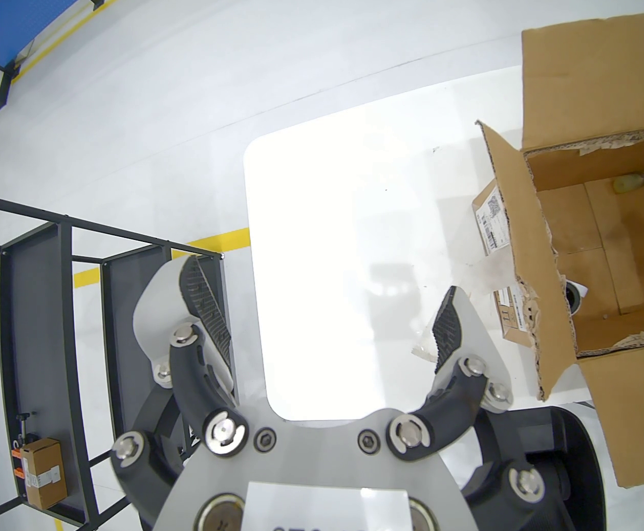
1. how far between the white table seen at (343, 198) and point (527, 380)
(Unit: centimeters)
43.2 centimeters
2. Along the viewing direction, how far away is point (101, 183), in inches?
59.6 inches
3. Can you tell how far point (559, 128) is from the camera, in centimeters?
25.3 centimeters
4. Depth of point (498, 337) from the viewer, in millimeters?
392 millimeters
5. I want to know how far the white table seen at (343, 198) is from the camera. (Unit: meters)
0.482 meters
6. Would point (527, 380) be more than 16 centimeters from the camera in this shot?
Yep
